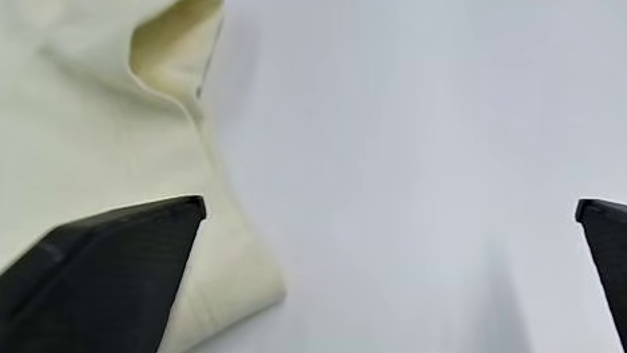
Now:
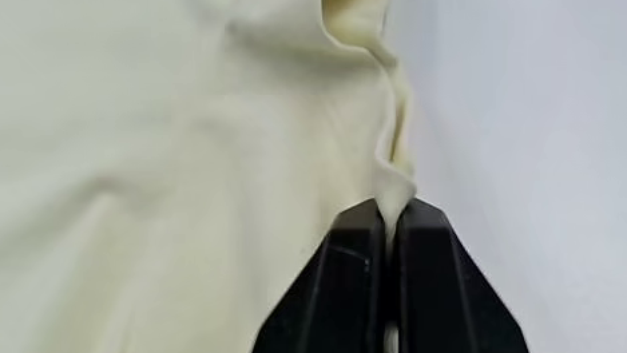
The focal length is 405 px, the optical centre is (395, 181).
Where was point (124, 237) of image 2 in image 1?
out of view
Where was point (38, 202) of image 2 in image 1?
out of view
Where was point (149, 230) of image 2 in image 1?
out of view
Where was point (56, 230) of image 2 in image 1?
out of view
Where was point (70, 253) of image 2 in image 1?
out of view
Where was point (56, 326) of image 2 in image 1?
out of view
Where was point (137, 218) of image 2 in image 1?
out of view
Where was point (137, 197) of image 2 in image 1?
out of view
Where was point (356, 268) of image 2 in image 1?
on the gripper
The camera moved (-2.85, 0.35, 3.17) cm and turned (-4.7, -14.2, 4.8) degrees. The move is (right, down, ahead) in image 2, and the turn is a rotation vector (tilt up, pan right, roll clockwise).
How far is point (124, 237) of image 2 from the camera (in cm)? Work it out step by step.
Same point in image 1: out of view, so can't triangulate
Depth by eye ≈ 11.7 cm
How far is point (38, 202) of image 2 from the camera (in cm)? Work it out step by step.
Same point in image 1: out of view, so can't triangulate
Depth by eye ≈ 12.0 cm
